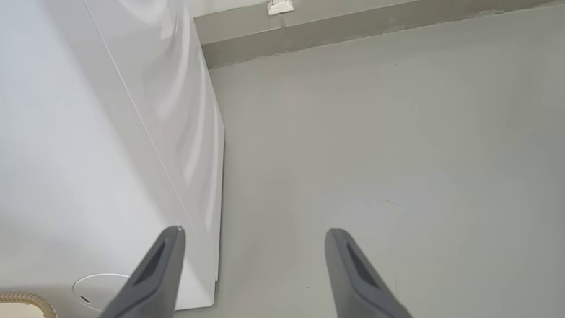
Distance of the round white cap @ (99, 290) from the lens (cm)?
39.2 cm

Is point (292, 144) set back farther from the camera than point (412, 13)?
no

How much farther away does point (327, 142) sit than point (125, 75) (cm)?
39.3 cm

